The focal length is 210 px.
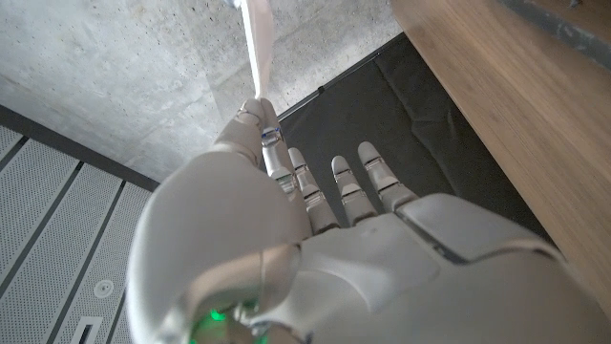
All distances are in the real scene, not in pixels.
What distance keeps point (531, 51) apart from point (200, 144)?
1.18 m

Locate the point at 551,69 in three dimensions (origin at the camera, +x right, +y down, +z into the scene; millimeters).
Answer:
(267, -106, 227)

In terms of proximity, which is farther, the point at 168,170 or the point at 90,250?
the point at 168,170

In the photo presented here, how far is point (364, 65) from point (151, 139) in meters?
1.04

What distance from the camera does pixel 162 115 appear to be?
38.22 inches

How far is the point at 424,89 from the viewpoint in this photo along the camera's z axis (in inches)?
23.10

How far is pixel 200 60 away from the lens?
2.672ft

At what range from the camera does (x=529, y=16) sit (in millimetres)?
230

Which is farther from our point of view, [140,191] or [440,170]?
[140,191]

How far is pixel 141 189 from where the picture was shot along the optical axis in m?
1.22

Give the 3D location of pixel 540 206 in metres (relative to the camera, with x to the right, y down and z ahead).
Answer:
(0.364, 0.041, 0.322)

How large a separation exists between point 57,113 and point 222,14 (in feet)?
2.79

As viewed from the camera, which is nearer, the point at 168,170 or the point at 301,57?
the point at 301,57

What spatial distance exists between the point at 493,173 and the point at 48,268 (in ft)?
4.83

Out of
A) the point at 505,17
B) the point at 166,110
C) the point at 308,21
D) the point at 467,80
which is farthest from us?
the point at 166,110

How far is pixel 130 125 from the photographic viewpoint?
995 mm

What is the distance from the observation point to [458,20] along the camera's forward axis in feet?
1.20

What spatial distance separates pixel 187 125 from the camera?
40.39 inches

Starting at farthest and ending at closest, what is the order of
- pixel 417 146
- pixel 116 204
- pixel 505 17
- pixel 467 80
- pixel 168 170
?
pixel 168 170, pixel 116 204, pixel 417 146, pixel 467 80, pixel 505 17

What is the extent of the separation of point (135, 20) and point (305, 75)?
602 millimetres

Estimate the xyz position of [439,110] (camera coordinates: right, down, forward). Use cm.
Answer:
(34.7, -15.5, 53.3)

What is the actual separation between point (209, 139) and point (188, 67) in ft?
1.12

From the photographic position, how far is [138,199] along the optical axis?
119.1 centimetres
